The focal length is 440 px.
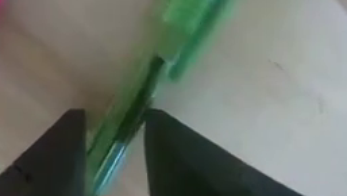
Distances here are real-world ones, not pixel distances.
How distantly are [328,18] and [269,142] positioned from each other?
3.5cm

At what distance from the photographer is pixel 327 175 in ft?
0.436

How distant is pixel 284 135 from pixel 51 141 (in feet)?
0.216

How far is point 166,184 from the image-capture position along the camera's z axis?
90mm

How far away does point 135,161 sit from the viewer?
0.120m

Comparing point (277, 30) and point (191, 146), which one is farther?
point (277, 30)

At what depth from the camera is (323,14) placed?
11.2 cm

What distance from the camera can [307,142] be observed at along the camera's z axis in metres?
0.127

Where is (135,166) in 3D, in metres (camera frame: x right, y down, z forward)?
(-0.011, 0.018, 0.120)

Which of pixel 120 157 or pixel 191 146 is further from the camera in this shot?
pixel 120 157

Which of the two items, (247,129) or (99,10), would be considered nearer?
(99,10)

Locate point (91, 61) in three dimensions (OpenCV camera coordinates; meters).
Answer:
(-0.020, -0.009, 0.105)

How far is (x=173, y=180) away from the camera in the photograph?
86 mm

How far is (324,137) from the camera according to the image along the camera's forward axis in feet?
0.419

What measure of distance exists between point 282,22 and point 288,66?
0.038 feet

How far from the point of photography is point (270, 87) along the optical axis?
0.387ft

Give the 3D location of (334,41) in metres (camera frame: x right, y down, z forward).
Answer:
(0.038, -0.014, 0.116)

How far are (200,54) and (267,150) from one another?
1.33 inches

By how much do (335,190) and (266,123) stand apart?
0.099ft

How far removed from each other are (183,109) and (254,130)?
0.020m

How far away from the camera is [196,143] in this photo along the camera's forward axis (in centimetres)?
8.9
